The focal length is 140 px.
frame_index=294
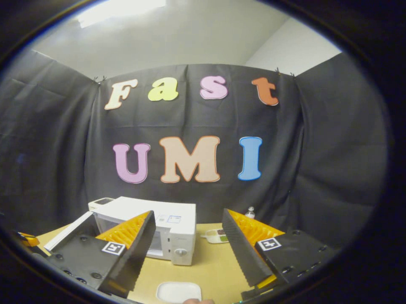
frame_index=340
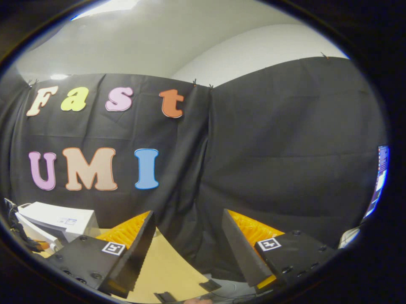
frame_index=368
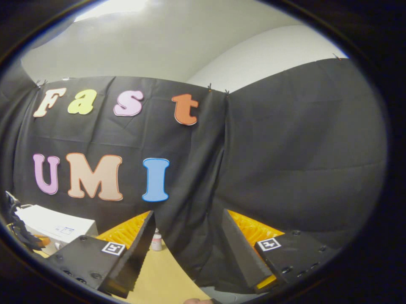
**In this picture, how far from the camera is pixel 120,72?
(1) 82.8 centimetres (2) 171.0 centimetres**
(2)

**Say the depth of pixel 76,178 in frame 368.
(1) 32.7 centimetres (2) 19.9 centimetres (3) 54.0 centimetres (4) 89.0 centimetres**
(3)

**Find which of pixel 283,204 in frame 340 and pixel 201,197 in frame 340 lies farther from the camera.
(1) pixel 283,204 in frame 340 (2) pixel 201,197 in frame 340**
(2)

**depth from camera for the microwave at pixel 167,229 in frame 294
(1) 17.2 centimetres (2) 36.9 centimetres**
(2)

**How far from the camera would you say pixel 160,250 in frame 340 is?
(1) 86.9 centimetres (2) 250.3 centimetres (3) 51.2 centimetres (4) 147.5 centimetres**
(3)

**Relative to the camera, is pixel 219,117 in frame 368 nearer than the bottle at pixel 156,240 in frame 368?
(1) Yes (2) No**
(2)

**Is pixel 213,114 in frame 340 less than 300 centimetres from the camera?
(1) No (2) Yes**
(2)

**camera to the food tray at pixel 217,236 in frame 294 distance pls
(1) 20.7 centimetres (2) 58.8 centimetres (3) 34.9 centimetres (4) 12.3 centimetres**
(2)

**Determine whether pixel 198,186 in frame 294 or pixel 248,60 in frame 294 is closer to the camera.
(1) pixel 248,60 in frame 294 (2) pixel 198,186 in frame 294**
(2)

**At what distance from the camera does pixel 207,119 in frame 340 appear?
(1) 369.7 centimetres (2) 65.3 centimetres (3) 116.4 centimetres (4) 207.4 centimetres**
(3)

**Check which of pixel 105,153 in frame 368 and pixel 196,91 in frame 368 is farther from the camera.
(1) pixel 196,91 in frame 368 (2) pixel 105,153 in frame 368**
(1)

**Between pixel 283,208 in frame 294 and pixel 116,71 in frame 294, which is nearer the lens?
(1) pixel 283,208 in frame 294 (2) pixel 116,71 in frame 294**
(1)

